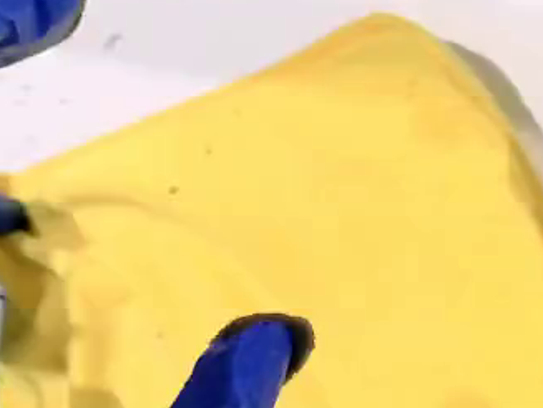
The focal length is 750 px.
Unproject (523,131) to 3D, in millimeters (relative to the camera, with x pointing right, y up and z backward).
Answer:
(72, 21, -211)

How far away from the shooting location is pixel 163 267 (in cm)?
32.2

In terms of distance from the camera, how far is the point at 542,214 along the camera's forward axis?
0.683 ft

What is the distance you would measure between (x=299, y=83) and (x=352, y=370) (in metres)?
0.10

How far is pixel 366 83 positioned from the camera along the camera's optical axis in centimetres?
24.7

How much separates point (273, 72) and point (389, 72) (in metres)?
0.05

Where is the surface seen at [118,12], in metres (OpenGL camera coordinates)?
(-0.063, 0.079, -0.326)

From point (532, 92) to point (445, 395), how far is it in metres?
0.10

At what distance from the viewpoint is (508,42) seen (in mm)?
212

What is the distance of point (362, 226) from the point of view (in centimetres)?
25.1

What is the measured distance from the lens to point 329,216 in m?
0.26

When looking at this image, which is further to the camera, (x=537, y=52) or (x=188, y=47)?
(x=188, y=47)

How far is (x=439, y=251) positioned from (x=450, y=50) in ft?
0.20

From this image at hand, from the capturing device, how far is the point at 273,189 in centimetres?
27.7

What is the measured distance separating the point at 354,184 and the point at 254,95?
0.179 feet

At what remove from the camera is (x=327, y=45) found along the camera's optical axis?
0.25m

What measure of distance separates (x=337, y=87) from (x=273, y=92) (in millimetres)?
29

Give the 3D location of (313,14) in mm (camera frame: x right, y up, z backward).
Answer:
(14, 64, -256)

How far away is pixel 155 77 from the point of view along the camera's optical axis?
0.31 m
